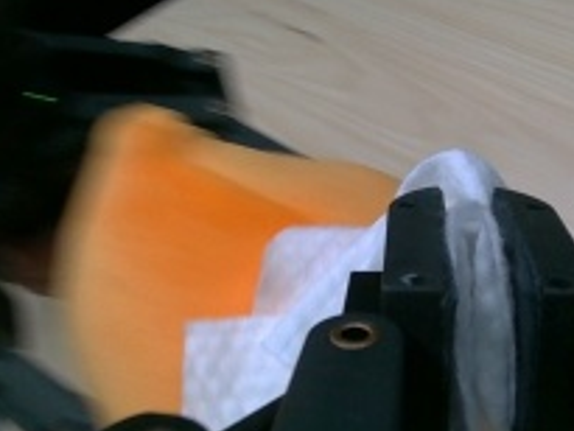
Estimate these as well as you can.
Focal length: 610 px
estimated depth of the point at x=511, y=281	8.5 centimetres
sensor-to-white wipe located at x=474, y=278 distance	8.6 centimetres
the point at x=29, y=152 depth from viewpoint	19.7 centimetres
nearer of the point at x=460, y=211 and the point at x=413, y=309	the point at x=413, y=309
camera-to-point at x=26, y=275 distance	21.7 centimetres
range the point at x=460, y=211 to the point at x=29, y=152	14.2 centimetres
